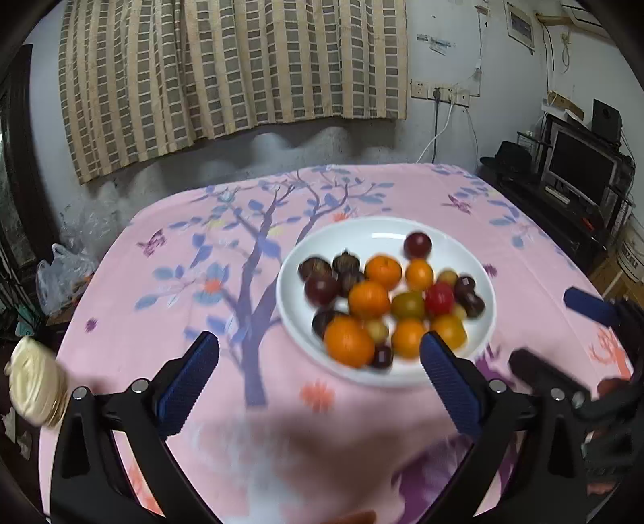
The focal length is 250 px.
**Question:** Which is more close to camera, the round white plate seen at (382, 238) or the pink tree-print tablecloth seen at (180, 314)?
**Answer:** The pink tree-print tablecloth.

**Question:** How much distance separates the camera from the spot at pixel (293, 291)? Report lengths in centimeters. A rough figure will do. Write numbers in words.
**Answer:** Twenty-eight centimetres.

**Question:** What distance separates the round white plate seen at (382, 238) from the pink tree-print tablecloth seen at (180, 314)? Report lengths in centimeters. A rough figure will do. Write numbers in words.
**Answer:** Thirty centimetres.

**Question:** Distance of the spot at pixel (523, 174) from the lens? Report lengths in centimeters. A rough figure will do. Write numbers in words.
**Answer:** Seventy-nine centimetres.

